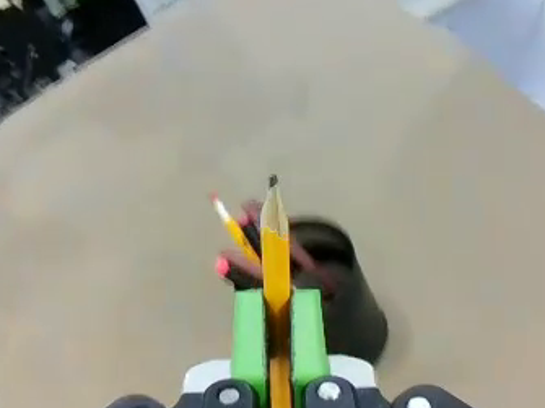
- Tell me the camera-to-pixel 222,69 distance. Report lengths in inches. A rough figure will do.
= 29
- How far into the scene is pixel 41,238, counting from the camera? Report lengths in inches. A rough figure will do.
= 26
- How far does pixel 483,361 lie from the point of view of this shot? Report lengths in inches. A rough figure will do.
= 15
